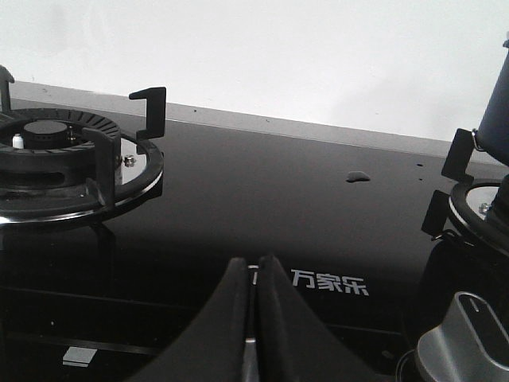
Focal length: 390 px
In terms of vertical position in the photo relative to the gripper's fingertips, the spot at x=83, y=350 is further down.
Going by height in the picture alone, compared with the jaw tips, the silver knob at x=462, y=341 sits lower.
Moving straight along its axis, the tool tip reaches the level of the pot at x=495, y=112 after 20.7 cm.
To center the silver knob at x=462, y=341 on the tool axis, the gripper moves 9.9 cm right and 6.8 cm down.
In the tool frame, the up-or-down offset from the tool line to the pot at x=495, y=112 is 0.9 cm up.
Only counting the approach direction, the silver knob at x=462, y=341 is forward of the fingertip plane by 4.9 cm.
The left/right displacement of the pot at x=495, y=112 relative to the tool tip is 19.1 cm right.
